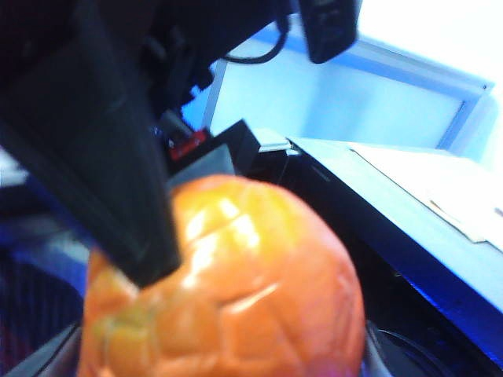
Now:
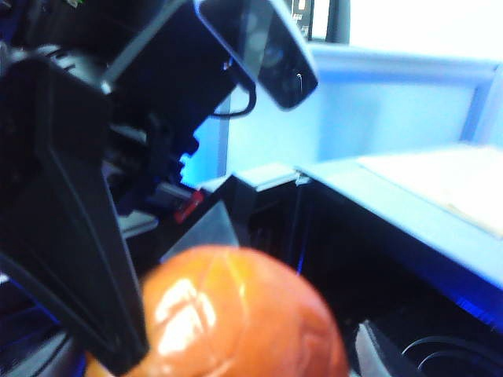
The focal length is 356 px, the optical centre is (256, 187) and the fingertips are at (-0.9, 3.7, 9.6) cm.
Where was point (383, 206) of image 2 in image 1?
[369, 190]
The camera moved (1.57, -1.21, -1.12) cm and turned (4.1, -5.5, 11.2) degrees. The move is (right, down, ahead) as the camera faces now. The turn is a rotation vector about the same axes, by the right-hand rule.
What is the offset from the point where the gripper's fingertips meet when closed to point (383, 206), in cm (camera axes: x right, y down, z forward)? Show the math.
Match in image 1: (369, 190)
Lens distortion: small
Corrected for the turn = (369, 190) rotated by (-4.1, 5.5, -11.2) degrees = (409, 190)
Shift in x = 409 - 383 = 26 px
Pixels from centre = 409 - 256 = 153 px
Depth = (focal length · move right - pixels from centre · move ahead) / shift = (356 · 1.57 - 153 · (-1.12)) / 26 = (558.92 - (-171.36)) / 26 = 730.28 / 26 = 28.1 cm
Right of the camera = (x - centre x) · depth / focal length = (383 - 256) · 28.1 / 356 = 10.0 cm
Down from the camera = (y - centre y) · depth / focal length = (206 - 187) · 28.1 / 356 = 1.5 cm
From the fingertips = (right, down, depth) - fingertips = (10.0, 1.5, 28.1) - (-0.9, 3.7, 9.6) = (10.9, -2.2, 18.5) cm
Is that point where the fingertips would close? no
